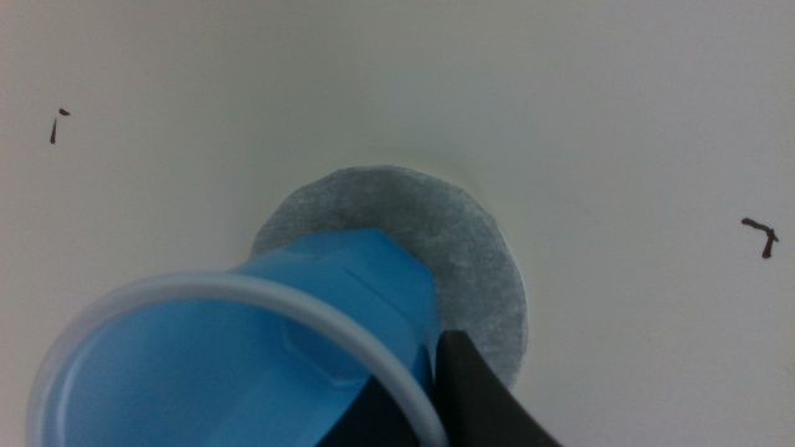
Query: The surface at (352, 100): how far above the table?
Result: 0.0 centimetres.
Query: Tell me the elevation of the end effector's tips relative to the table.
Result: 4.5 centimetres.
